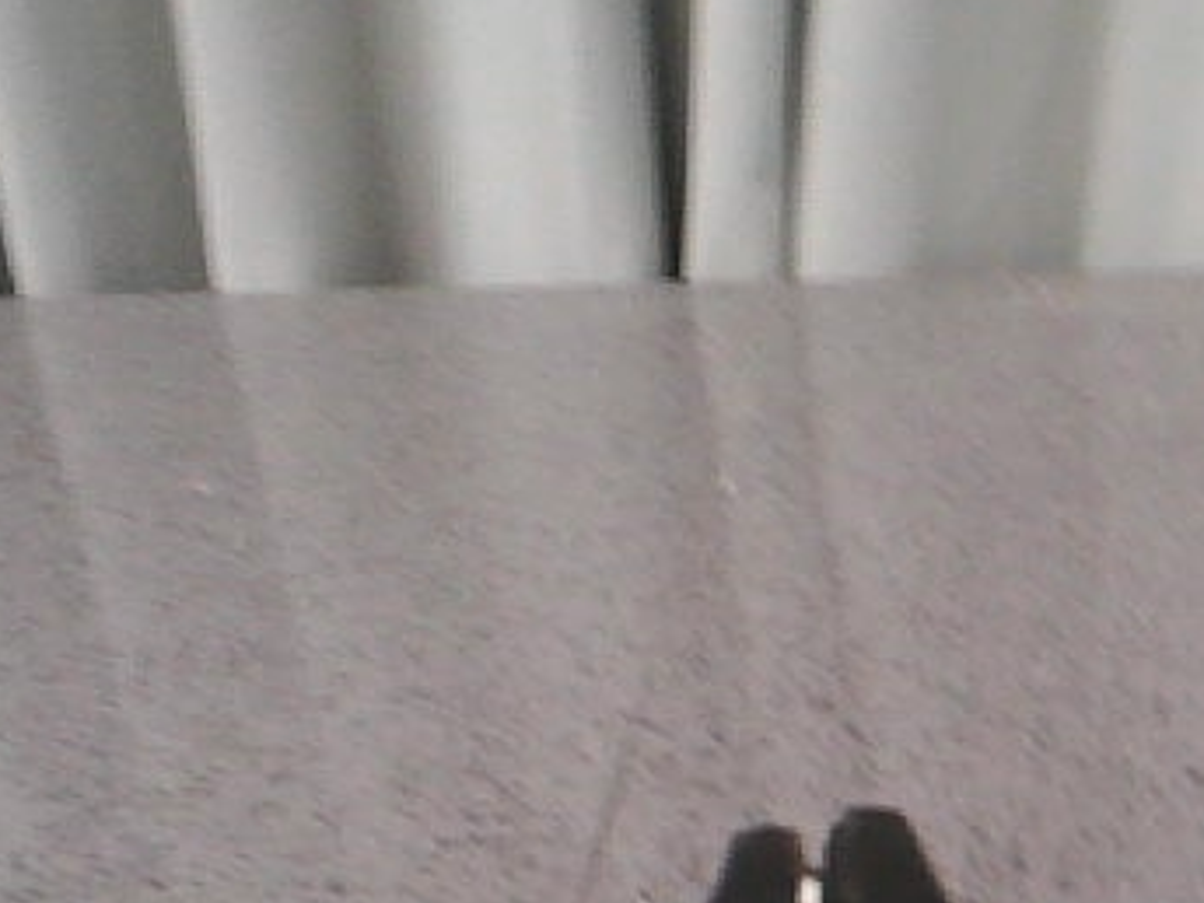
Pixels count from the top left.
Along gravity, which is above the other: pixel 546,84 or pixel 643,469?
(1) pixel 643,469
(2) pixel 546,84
2
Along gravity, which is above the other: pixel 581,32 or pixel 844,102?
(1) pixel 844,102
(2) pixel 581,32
2
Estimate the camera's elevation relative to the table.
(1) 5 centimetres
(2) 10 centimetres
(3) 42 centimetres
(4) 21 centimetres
4
